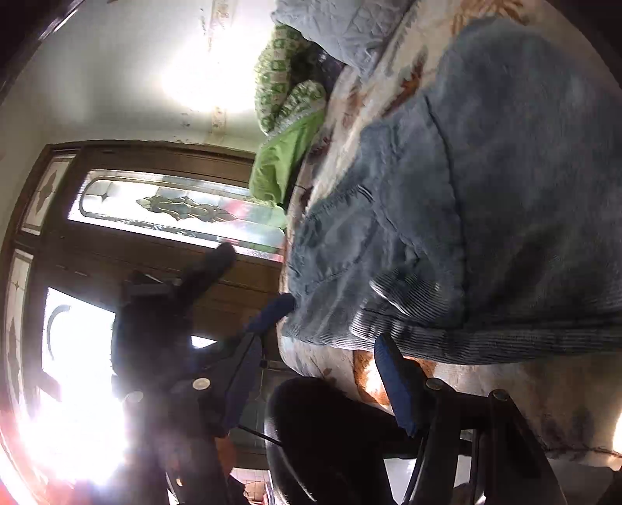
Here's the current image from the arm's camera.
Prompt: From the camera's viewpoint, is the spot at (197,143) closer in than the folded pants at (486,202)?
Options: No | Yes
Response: No

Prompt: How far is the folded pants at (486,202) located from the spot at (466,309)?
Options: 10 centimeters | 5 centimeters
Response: 5 centimeters

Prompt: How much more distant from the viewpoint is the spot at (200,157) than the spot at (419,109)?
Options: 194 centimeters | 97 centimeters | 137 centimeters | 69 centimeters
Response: 97 centimeters

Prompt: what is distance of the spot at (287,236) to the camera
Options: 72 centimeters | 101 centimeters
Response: 72 centimeters

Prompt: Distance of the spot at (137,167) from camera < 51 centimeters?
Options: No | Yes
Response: No

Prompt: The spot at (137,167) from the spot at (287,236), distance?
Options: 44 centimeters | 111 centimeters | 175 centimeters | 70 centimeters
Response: 111 centimeters

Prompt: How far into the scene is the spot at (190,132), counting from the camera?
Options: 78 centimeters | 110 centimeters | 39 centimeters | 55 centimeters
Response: 110 centimeters

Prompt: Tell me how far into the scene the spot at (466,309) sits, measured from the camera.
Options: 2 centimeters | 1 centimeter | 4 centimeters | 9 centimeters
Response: 9 centimeters

